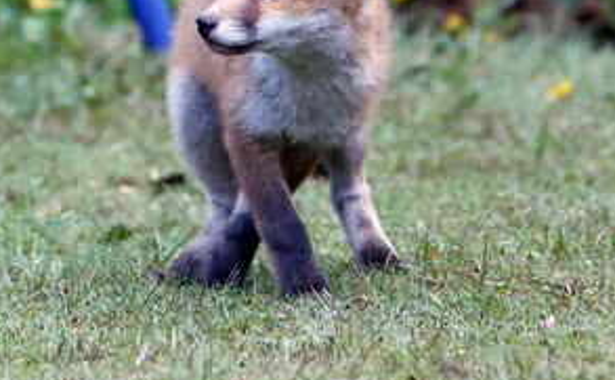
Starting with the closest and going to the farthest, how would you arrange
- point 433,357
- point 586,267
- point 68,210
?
point 433,357
point 586,267
point 68,210

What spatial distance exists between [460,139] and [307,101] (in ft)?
12.6

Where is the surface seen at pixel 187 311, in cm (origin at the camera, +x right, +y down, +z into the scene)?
(-27, 27, 850)

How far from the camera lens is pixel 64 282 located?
30.0 feet

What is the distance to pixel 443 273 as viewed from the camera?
8.98 m

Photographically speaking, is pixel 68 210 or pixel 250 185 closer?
pixel 250 185

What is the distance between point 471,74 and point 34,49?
173 cm

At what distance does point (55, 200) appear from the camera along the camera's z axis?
11.5 m

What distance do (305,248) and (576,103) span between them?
16.9ft

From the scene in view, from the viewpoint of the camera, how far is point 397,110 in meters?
13.8

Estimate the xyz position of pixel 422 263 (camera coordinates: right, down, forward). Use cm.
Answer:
(28, 18, 929)

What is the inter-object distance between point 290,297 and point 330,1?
0.84m

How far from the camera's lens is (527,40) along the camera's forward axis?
16.6 metres

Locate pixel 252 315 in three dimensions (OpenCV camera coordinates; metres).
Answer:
(-0.12, 0.28, 8.37)

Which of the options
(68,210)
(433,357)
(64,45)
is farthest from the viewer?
(64,45)

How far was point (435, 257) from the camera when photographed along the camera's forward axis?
9397 mm

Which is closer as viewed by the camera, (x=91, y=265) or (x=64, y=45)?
(x=91, y=265)

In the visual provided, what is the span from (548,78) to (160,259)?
16.6 ft

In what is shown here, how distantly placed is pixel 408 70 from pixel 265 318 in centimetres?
643

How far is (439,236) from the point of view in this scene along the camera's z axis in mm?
10030

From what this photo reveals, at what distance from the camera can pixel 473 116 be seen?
13580 mm

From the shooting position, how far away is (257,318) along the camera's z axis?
8321 millimetres

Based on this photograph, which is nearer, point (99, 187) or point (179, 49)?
point (179, 49)
